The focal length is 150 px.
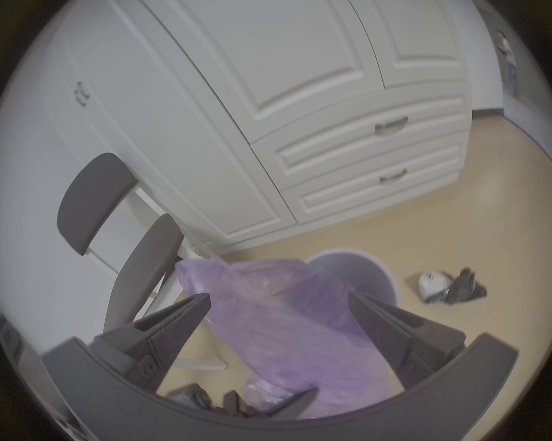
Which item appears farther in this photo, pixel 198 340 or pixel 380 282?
pixel 198 340

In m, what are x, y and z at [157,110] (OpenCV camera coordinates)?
(-0.338, -0.316, 0.291)

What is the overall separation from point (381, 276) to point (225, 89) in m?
0.54

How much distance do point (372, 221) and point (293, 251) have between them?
1.169 feet

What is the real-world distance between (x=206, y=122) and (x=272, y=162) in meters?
0.22

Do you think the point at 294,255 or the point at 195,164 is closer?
the point at 195,164

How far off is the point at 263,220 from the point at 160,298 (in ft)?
1.49

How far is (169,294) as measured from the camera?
0.859 feet

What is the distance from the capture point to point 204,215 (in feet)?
2.00

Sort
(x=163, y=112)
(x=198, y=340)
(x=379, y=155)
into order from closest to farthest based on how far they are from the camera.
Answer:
(x=163, y=112) → (x=379, y=155) → (x=198, y=340)

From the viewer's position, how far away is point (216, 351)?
475 mm

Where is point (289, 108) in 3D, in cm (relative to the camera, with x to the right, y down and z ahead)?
(3.3, -27.9, 31.5)

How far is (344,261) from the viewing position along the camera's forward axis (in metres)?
0.31

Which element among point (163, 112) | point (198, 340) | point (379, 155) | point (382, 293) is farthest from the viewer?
point (198, 340)

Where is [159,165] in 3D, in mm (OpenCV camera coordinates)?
(-408, -198, 424)

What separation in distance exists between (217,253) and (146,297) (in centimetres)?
64.1

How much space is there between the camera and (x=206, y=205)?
56.5 cm

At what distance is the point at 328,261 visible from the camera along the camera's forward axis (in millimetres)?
324

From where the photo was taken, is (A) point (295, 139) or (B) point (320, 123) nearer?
(B) point (320, 123)

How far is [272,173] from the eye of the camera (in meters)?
0.46

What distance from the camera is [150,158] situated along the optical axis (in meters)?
0.40

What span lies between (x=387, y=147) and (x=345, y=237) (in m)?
0.36

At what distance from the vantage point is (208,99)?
291mm
